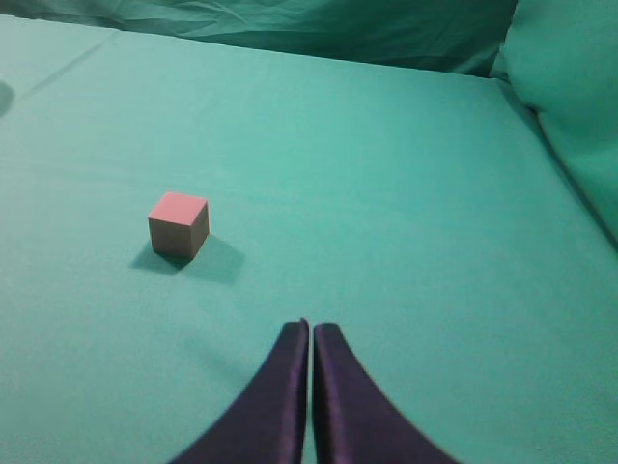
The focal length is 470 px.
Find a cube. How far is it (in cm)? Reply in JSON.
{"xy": [179, 221], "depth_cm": 31.7}
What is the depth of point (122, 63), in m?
0.609
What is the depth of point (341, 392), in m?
0.083
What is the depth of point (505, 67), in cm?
63.3
